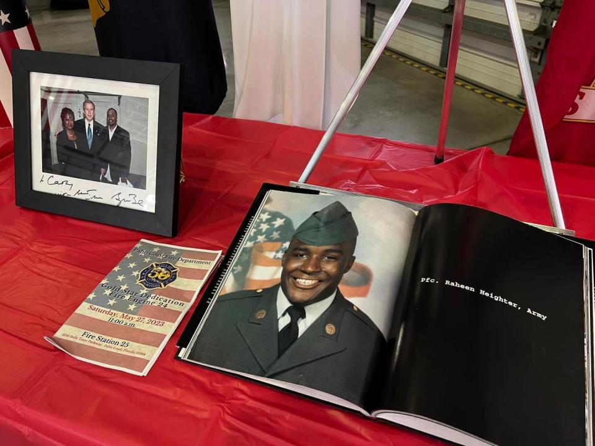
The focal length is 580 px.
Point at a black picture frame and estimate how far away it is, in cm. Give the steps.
Position in the image: (165, 137)
Opposite edges: (22, 49), (176, 230)
Apparent span = √((176 − 22)² + (230 − 49)²) = 238 px
Physical span ≈ 37.0 cm
Depth = focal length × physical span ÷ apparent span = 580 × 37.0 ÷ 238 = 90.2 cm
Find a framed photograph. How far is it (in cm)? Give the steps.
Position in the image: (98, 139)
Opposite edges: (14, 51), (176, 228)
Apparent span = √((176 − 14)² + (228 − 51)²) = 240 px
Physical span ≈ 38.0 cm
Depth = focal length × physical span ÷ apparent span = 580 × 38.0 ÷ 240 = 91.8 cm
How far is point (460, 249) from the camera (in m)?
0.671
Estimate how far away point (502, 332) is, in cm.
61.4
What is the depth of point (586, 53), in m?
1.136
